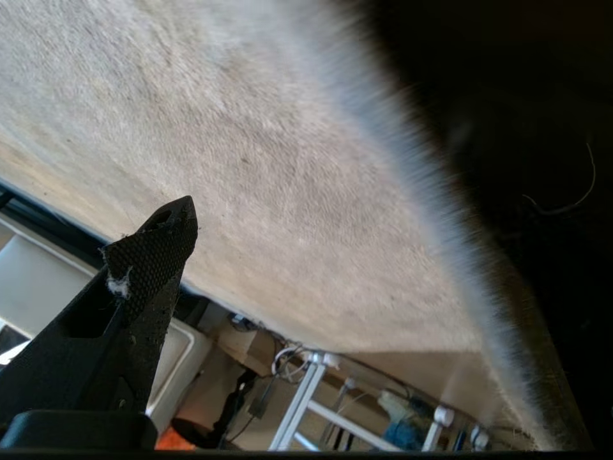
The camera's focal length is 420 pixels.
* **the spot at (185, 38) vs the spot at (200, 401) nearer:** spot at (185, 38)
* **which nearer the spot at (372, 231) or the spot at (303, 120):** spot at (303, 120)
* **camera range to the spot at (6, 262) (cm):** 147.1
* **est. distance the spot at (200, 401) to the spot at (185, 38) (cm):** 211.1
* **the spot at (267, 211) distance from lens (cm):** 35.7
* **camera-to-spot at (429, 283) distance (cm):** 33.2
